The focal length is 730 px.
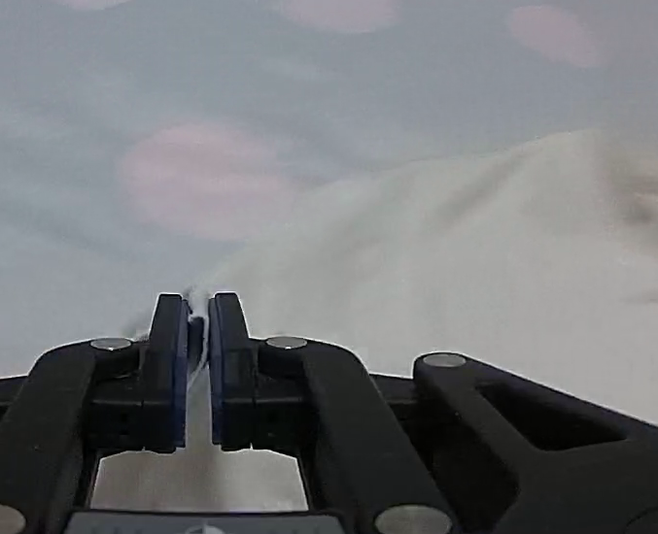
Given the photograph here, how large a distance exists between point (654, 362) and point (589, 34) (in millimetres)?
255

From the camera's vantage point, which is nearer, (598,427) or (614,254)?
(598,427)

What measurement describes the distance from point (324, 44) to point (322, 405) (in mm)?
322

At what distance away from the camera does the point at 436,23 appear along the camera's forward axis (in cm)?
41.9

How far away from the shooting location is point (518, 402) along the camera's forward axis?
96 mm

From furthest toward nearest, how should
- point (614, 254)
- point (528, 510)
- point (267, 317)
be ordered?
point (614, 254), point (267, 317), point (528, 510)

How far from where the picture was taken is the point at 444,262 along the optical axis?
0.984 ft

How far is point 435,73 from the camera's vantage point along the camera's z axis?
15.15 inches

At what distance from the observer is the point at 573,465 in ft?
0.247

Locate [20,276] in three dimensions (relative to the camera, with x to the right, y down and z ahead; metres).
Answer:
(-0.115, 0.006, 0.256)

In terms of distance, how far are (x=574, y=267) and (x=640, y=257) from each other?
41 mm

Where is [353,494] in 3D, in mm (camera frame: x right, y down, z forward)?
(3, 24, 73)

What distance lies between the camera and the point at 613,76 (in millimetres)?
419

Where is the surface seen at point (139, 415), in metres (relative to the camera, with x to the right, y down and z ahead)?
(-0.026, 0.022, 0.099)

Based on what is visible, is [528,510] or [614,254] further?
[614,254]

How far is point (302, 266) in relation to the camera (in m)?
0.285

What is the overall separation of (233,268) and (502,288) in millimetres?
111

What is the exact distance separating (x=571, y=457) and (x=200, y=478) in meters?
0.162

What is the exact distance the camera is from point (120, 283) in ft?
0.867

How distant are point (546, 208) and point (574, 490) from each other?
27.6 cm

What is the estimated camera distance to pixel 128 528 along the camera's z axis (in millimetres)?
65

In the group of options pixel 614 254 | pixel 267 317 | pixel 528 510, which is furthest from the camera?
pixel 614 254
